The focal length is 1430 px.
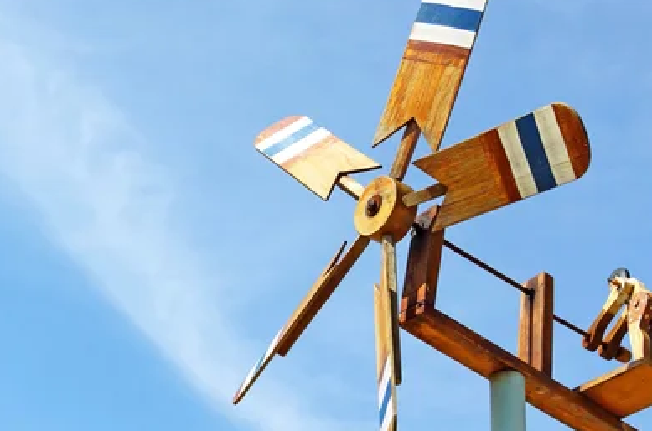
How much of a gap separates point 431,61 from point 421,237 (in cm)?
112

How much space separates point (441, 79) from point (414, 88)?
0.19m

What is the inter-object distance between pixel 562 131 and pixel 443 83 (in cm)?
128

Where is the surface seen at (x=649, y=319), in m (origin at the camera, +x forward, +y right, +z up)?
(8.65, 1.96, -0.63)

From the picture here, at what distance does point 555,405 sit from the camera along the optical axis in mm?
8277

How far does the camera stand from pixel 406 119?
824cm

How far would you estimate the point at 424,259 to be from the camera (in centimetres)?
777

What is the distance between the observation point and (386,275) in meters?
7.57

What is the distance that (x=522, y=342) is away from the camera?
8528 mm

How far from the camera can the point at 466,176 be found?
745 centimetres

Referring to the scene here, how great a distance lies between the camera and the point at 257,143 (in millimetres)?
9172

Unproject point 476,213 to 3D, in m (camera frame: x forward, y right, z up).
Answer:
(7.53, 0.79, 0.01)

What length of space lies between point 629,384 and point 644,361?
6.7 inches

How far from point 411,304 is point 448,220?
0.50 metres

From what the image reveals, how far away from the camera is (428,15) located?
8.53 metres

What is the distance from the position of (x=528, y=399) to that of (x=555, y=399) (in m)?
0.15

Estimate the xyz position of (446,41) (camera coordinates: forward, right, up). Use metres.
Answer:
(8.30, 0.70, 1.01)

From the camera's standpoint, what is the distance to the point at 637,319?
8.61m
